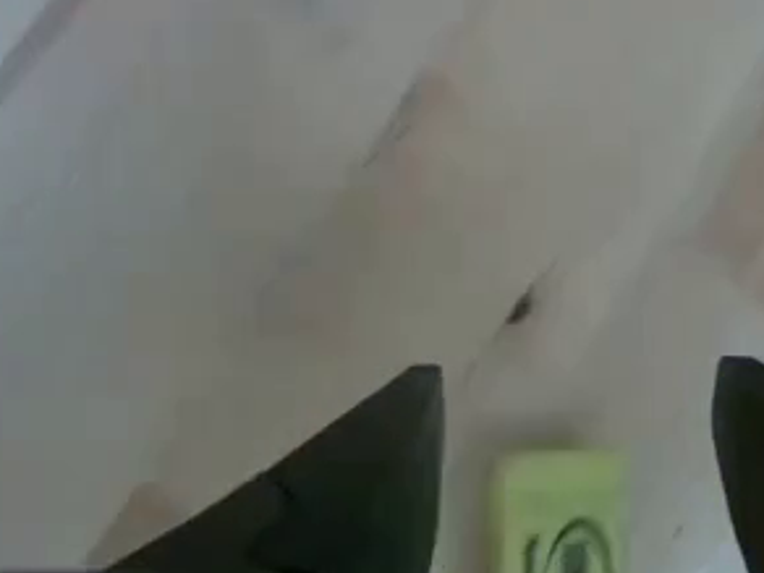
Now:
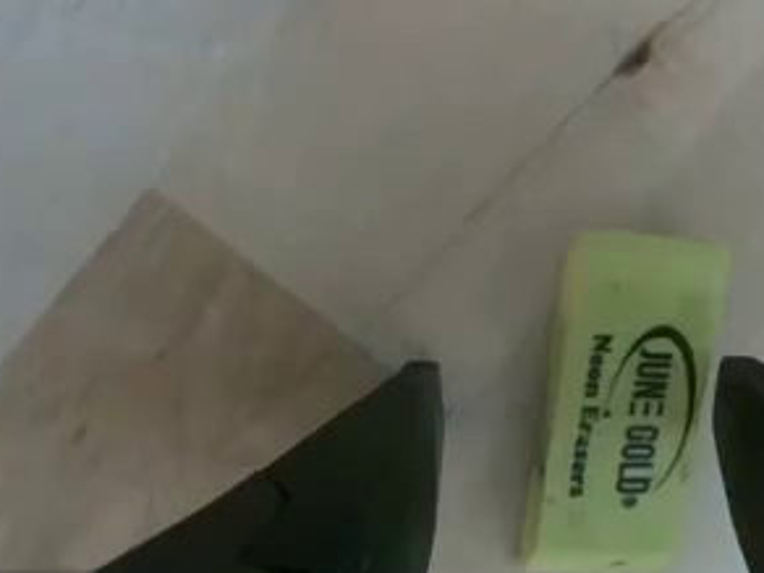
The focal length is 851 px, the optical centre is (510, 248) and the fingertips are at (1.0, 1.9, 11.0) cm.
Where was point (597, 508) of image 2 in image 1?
out of view
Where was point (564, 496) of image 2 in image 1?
out of view
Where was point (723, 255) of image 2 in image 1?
[614, 454]
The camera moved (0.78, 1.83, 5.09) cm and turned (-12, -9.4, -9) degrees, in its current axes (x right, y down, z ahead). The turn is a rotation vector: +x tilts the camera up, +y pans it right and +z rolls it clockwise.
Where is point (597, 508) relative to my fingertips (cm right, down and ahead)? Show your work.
Match in image 1: out of view, so can't triangulate
Depth ≈ 9.8 cm
Right of the camera = (x − centre x) × depth ÷ focal length = (597 − 510) × 9.8 ÷ 851 = 1.0 cm
Down from the camera = (y − centre y) × depth ÷ focal length = (508 − 248) × 9.8 ÷ 851 = 3.0 cm
From the fingertips = (right, down, depth) − fingertips = (1.0, 3.0, 9.8) − (1.0, 1.9, 11.0) = (0.0, 1.1, -1.2) cm
Between the fingers? yes
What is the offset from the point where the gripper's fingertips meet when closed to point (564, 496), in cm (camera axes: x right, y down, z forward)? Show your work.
Match in image 1: out of view, so can't triangulate
Depth ≈ 9.7 cm
Right of the camera = (x − centre x) × depth ÷ focal length = (564 − 510) × 9.7 ÷ 851 = 0.6 cm
Down from the camera = (y − centre y) × depth ÷ focal length = (496 − 248) × 9.7 ÷ 851 = 2.8 cm
From the fingertips = (right, down, depth) − fingertips = (0.6, 2.8, 9.7) − (1.0, 1.9, 11.0) = (-0.4, 0.9, -1.3) cm
Between the fingers? yes
